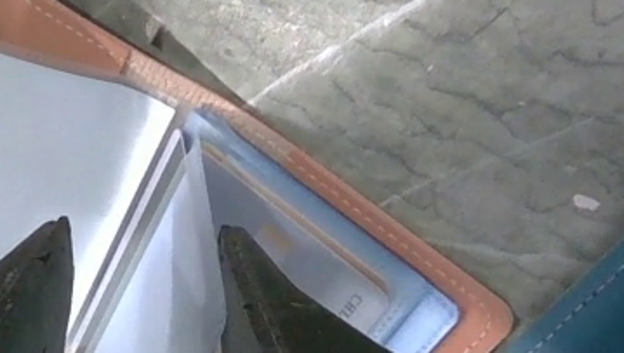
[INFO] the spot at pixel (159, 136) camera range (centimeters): 18
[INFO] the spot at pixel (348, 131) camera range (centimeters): 17
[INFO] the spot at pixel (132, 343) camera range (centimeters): 18
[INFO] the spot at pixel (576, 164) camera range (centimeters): 15
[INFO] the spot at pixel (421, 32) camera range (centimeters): 15
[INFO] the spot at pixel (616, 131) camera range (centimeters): 15
